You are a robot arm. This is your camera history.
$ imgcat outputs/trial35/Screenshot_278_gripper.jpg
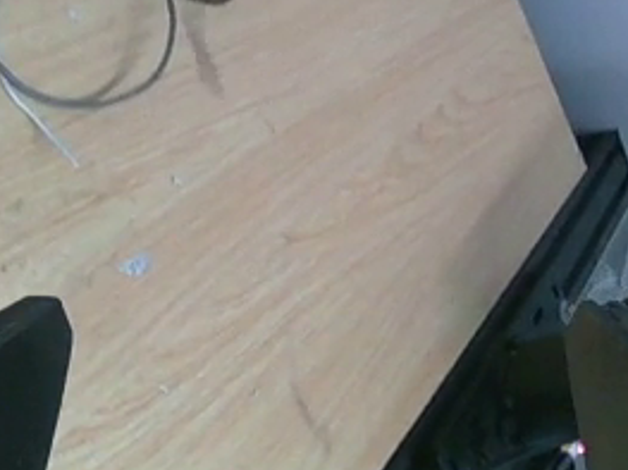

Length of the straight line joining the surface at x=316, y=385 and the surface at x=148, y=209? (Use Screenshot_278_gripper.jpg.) Roughly 0.126 meters.
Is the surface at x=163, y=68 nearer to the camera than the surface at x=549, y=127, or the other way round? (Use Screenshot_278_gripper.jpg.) The surface at x=163, y=68.
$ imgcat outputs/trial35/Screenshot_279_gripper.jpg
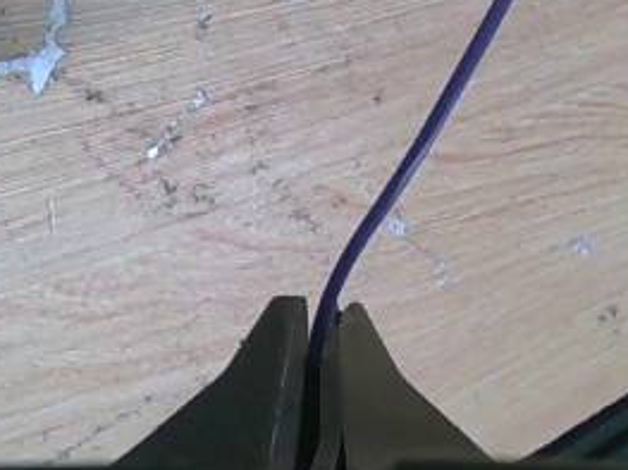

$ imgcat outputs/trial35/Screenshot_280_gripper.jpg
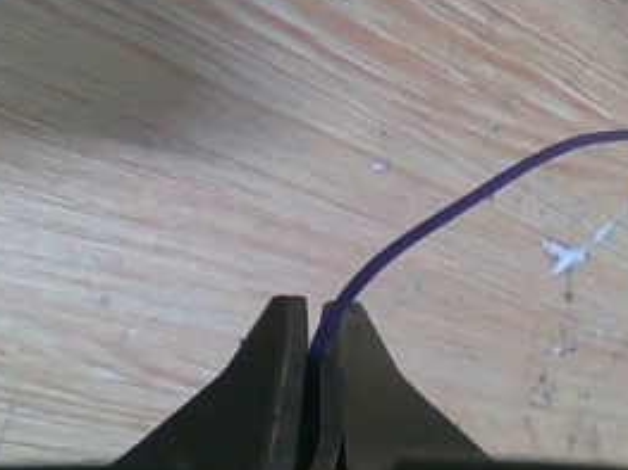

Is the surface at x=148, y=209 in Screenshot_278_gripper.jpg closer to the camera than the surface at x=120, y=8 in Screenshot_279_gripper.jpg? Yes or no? No.
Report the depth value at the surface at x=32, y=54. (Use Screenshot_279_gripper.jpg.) Roughly 0.184 meters.
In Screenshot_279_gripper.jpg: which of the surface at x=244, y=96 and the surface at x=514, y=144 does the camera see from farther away The surface at x=514, y=144.
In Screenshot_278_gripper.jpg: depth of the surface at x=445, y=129 Roughly 0.593 meters.
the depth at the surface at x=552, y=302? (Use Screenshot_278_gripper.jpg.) Roughly 0.644 meters.
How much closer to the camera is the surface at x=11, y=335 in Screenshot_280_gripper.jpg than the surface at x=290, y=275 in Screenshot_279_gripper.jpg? 0.080 meters.
